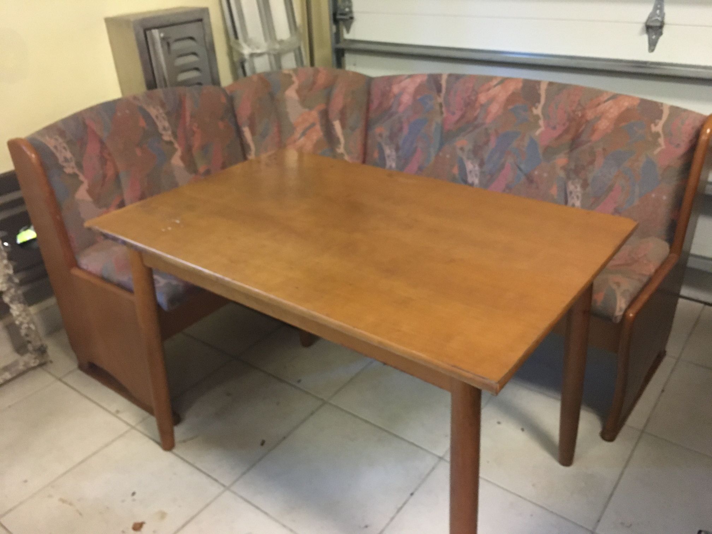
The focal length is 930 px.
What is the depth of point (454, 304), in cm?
209.9
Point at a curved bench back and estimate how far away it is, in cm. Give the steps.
Position in the image: (538, 143)
Edge pixels: (370, 112), (689, 168)
Size in pixels = √((689 − 370)² + (168 − 112)²) = 324 px
Actual size ≈ 106.0 cm
Depth = focal length × actual size / size in pixels = 930 × 106.0 / 324 = 304.3 cm
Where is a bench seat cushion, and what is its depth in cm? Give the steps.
Position in the image: (121, 273)
Edge pixels: (79, 252), (188, 296)
Size in pixels = √((188 − 79)² + (296 − 252)²) = 118 px
Actual size ≈ 35.6 cm
Depth = focal length × actual size / size in pixels = 930 × 35.6 / 118 = 280.6 cm
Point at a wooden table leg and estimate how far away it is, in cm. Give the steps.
Position in the image: (153, 346)
Edge pixels: (137, 251), (170, 449)
Size in pixels = √((170 − 137)² + (449 − 251)²) = 201 px
Actual size ≈ 56.9 cm
Depth = focal length × actual size / size in pixels = 930 × 56.9 / 201 = 263.3 cm
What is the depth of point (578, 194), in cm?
297.2
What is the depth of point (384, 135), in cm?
338.8
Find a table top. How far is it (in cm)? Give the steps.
Position in the image: (381, 256)
Edge pixels: (91, 222), (587, 286)
Size in pixels = √((587 − 91)² + (286 − 222)²) = 500 px
Actual size ≈ 124.5 cm
Depth = focal length × actual size / size in pixels = 930 × 124.5 / 500 = 231.6 cm
